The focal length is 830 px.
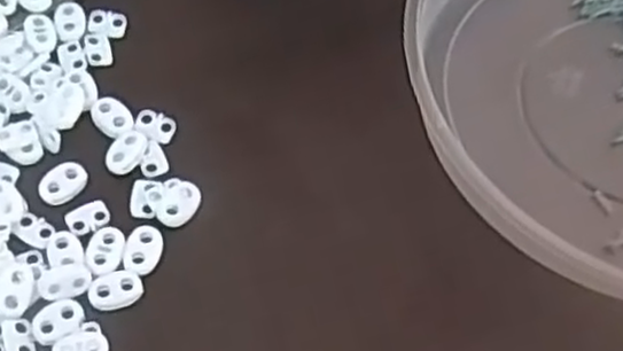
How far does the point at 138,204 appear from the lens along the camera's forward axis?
0.358 m

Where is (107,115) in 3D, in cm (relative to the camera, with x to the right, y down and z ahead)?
(-9.4, -2.8, 37.6)

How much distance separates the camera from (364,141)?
1.282 feet

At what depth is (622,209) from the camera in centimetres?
39.6

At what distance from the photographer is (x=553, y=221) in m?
0.390

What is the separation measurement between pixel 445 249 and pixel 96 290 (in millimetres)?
148

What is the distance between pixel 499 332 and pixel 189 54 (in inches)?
7.56

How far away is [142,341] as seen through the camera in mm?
326

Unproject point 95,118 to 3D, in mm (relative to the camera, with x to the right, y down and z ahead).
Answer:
(-99, -26, 374)

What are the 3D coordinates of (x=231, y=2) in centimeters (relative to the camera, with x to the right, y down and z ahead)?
(-4.2, -8.7, 43.0)

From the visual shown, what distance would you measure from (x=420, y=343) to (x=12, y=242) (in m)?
0.175

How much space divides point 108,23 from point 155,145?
74mm

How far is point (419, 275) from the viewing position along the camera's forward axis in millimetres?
359

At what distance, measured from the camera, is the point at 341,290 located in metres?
0.352

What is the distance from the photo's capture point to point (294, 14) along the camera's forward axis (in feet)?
1.416

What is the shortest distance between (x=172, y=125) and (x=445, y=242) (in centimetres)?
13.2

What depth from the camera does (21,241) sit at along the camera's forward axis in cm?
33.7
